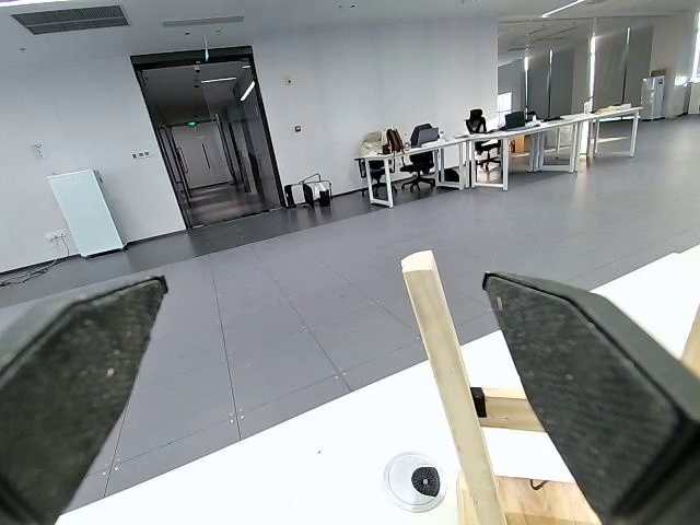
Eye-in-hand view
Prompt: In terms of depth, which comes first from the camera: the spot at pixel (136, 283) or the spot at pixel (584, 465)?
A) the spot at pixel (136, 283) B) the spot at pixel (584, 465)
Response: B

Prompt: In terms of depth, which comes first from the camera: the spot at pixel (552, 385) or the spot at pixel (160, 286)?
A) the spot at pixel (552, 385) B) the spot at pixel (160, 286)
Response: A

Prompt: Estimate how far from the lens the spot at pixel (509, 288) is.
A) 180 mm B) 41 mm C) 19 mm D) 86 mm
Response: D

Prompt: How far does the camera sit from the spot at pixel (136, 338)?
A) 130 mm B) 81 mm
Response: B

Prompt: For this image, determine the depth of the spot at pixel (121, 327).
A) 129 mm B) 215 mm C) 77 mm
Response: C

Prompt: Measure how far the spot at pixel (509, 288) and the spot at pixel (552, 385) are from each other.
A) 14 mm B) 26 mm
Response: B

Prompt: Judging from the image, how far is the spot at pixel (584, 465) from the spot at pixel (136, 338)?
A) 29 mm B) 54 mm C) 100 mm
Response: C

